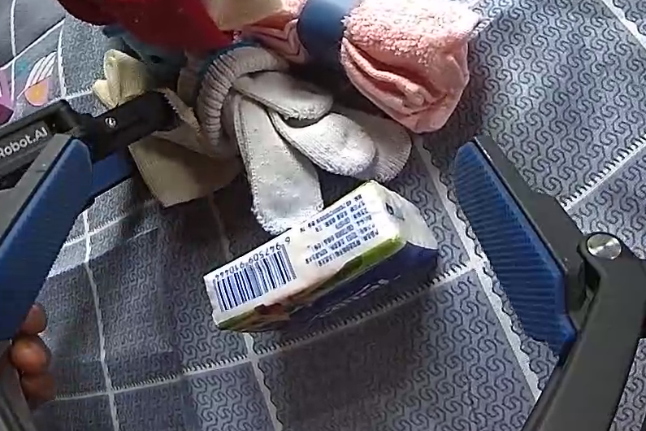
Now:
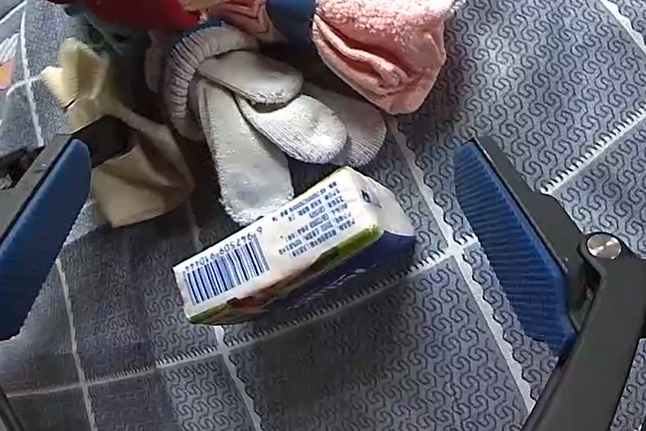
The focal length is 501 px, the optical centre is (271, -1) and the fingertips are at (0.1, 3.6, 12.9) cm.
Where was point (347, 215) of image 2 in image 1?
[372, 226]
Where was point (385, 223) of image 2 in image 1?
[408, 235]
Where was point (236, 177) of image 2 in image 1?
[268, 187]
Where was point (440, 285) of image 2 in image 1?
[461, 297]
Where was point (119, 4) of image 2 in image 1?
[156, 24]
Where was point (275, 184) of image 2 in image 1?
[305, 195]
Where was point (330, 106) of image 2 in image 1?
[359, 123]
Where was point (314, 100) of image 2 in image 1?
[344, 117]
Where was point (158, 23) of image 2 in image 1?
[193, 43]
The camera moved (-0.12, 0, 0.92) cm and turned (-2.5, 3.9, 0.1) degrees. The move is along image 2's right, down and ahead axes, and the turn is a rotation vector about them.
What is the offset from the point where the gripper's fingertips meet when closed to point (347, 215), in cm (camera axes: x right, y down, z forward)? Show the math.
Same point in image 1: (372, 226)
Lens distortion: too large to triangulate
Depth by eye ~ 13.7 cm
Right of the camera ~ 2.3 cm
Down from the camera ~ 6.4 cm
Offset = (right, down, depth) - fingertips = (2.3, 6.4, 13.7) - (0.1, 3.6, 12.9) = (2.2, 2.8, 0.8) cm
If I closed now, would that point be between the fingertips? no
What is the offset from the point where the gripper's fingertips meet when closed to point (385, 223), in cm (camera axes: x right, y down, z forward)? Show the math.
Same point in image 1: (408, 235)
Lens distortion: too large to triangulate
Depth by eye ~ 14.1 cm
Right of the camera ~ 3.5 cm
Down from the camera ~ 6.9 cm
Offset = (right, down, depth) - fingertips = (3.5, 6.9, 14.1) - (0.1, 3.6, 12.9) = (3.4, 3.3, 1.2) cm
If I closed now, would that point be between the fingertips? no
